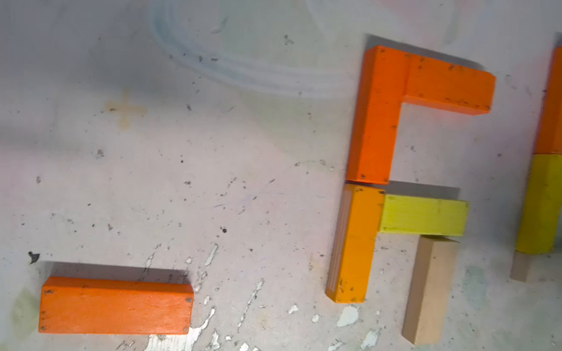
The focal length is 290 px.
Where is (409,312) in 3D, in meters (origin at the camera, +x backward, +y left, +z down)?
(-0.273, -0.113, 0.117)

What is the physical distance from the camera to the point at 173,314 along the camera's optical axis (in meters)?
0.174

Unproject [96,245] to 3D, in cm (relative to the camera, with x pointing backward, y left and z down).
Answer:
(-16.5, 11.7, 4.2)

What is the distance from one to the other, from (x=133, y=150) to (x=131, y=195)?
0.088ft

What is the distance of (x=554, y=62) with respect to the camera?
1.032 feet

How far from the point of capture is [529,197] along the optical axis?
1.045ft

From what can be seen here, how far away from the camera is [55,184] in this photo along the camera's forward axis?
153 mm

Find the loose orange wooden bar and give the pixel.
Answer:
(115, 305)

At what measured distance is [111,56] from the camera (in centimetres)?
16.3

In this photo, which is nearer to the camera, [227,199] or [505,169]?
[227,199]

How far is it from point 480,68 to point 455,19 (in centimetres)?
4.6

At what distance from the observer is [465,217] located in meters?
0.275

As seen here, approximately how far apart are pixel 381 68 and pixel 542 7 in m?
0.182

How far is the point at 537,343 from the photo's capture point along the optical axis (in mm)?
364

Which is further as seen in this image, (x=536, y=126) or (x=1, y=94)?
(x=536, y=126)

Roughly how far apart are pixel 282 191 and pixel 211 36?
108 millimetres

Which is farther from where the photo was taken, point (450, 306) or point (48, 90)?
point (450, 306)

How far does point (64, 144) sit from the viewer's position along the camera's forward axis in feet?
0.507
